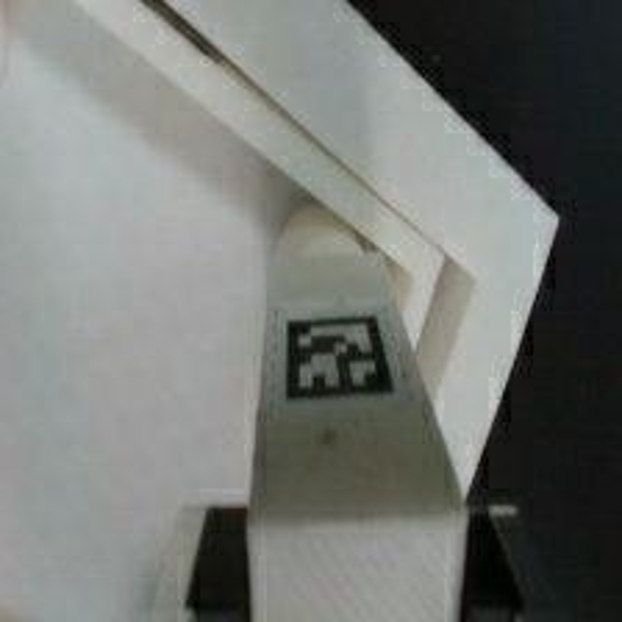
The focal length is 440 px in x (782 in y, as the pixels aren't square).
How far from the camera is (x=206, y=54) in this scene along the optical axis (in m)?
0.112

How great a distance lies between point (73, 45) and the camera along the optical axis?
0.411 ft

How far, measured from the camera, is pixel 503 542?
0.256 ft

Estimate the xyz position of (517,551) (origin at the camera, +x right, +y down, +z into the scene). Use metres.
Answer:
(0.036, 0.024, 0.078)

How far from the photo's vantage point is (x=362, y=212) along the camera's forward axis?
0.123 meters

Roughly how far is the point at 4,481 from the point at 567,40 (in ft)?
0.683

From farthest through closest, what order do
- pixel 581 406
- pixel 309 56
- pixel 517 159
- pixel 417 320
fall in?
pixel 581 406, pixel 517 159, pixel 417 320, pixel 309 56

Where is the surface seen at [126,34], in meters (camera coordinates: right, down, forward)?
(-0.046, -0.037, 0.108)

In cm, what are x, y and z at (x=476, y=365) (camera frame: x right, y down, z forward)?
(5.0, 1.0, 13.5)

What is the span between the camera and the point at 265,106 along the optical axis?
115 millimetres

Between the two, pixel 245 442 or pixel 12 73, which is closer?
pixel 12 73

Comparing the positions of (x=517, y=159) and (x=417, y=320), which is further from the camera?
(x=517, y=159)

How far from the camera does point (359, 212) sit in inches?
4.84

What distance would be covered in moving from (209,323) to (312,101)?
5.8 cm

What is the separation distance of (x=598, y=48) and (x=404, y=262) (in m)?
0.089

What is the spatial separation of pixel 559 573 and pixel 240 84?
182 mm

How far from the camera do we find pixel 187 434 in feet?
0.500

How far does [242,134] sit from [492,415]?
0.091 m

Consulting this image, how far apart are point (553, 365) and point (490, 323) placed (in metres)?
0.060

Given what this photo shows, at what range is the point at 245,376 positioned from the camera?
15.2 centimetres

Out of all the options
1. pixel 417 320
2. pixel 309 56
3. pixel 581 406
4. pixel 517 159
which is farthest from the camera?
pixel 581 406

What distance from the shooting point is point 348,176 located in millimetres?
121

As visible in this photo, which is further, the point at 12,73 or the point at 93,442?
the point at 93,442
